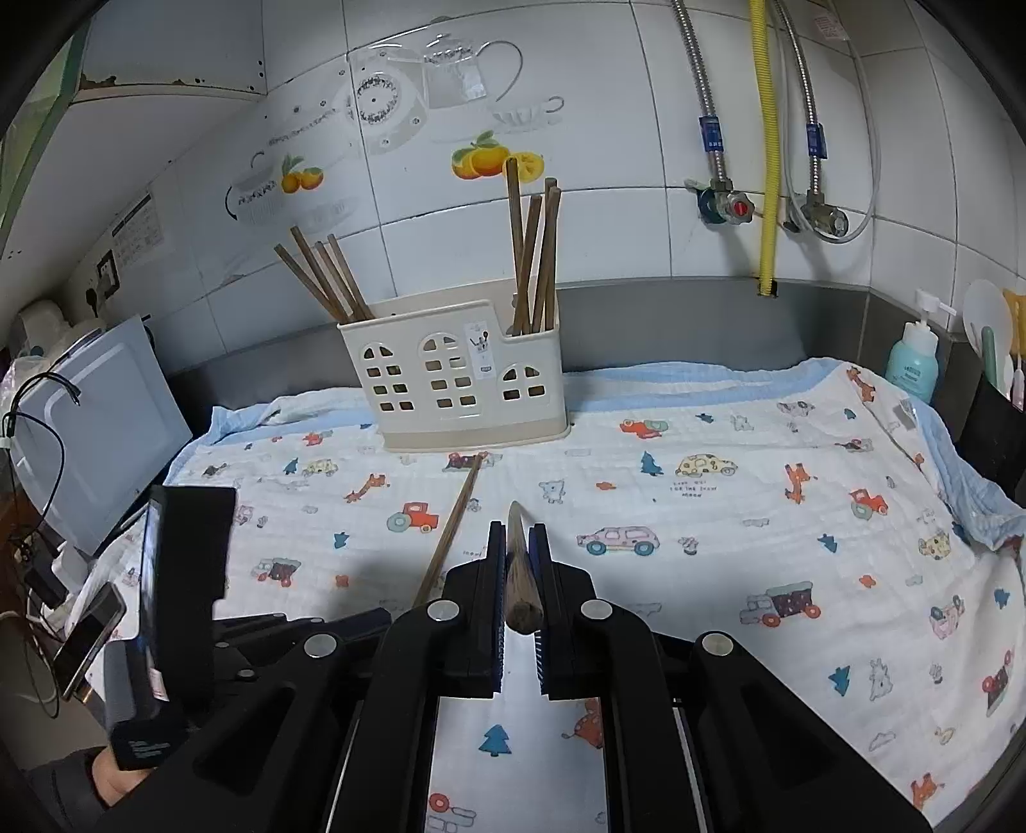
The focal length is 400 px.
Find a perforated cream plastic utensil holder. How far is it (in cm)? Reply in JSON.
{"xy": [443, 374], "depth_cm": 33.7}
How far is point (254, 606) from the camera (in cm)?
24.6
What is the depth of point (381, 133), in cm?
33.5
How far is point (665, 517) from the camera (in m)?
0.27
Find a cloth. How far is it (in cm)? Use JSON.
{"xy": [774, 510], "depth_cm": 24.9}
